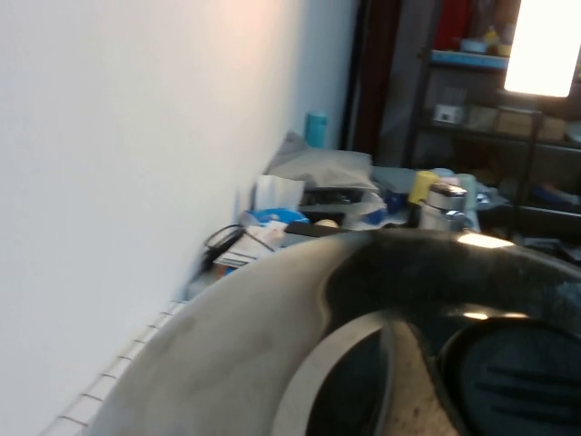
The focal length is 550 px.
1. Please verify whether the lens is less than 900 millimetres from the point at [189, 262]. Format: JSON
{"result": false}
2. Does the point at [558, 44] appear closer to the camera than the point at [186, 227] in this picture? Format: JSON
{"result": false}
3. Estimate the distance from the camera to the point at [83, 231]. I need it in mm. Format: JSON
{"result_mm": 803}
